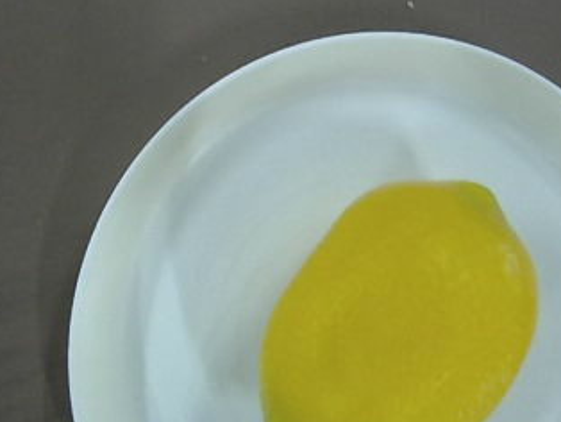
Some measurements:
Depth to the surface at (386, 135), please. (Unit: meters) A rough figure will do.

0.26 m

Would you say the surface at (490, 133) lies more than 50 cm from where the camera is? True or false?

false

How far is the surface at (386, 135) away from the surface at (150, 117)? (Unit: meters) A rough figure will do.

0.07 m

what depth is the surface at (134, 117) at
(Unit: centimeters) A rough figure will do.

26 cm

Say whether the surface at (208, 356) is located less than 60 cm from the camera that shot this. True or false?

true

